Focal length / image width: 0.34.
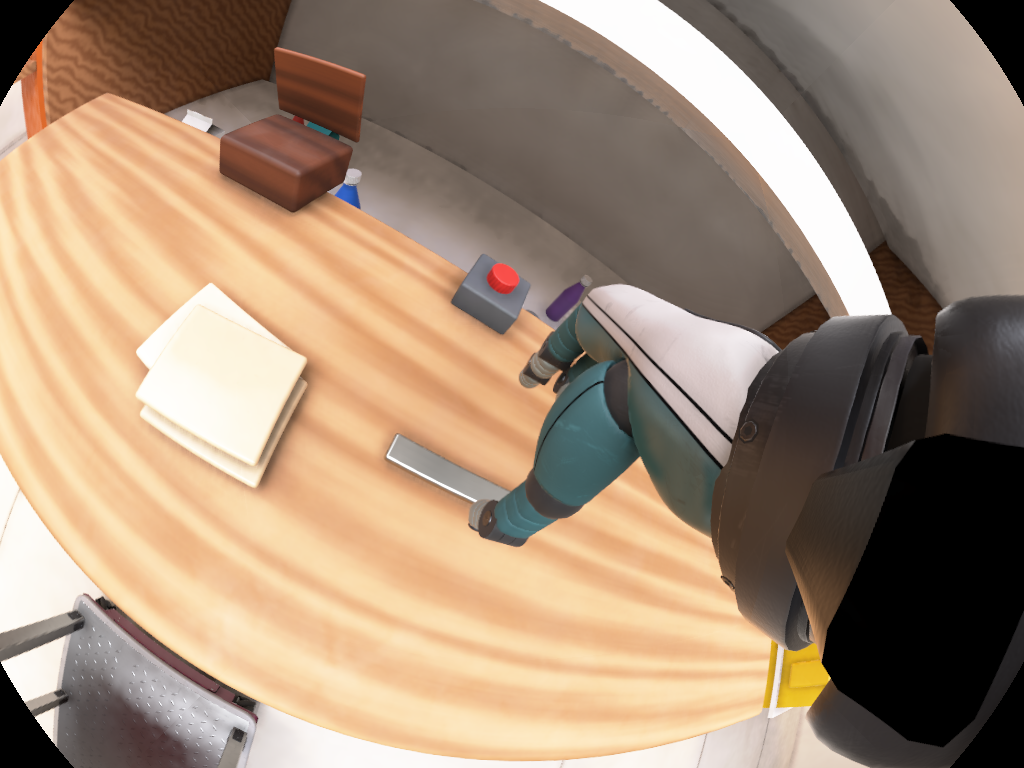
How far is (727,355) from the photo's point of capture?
60 mm

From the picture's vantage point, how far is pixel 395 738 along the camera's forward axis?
12.9 cm

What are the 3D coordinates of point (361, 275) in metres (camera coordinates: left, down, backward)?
(0.134, -0.096, -0.282)

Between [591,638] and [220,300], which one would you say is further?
[591,638]

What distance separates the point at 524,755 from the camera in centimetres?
15.3

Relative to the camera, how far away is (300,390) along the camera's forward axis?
7.93 inches

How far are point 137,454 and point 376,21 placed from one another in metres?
1.504

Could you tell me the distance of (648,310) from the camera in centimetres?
9.3

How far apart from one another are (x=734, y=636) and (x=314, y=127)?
4.058 ft

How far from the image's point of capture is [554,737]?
0.555 feet

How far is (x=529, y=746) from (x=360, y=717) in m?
0.126

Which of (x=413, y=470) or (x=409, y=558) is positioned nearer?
(x=409, y=558)

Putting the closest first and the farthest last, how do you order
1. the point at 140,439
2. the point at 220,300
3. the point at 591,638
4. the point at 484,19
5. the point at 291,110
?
the point at 140,439 < the point at 220,300 < the point at 591,638 < the point at 291,110 < the point at 484,19

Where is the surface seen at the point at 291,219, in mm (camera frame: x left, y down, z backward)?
(213, -159, -267)

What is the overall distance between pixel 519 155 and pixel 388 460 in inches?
48.52

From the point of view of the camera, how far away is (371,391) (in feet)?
0.791

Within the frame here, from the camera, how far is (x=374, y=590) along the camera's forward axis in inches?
7.02

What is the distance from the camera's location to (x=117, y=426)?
123 millimetres

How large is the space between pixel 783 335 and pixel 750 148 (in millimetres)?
1402

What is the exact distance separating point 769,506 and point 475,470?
9.13 inches

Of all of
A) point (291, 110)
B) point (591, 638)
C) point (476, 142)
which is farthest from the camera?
point (476, 142)

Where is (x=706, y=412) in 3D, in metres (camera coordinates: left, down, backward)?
(-0.036, 0.005, -0.058)
